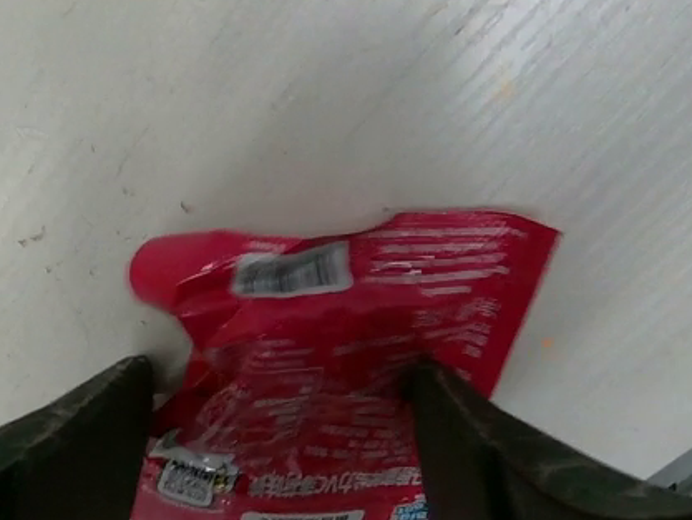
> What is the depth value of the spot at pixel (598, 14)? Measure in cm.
Around 11.9 centimeters.
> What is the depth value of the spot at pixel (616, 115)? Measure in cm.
Around 12.7 centimeters.
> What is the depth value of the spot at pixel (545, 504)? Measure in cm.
Around 6.8 centimeters.
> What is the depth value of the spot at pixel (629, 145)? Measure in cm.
Around 13.0 centimeters.
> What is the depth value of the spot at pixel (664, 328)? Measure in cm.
Around 14.9 centimeters.
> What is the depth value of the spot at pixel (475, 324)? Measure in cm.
Around 13.8 centimeters.
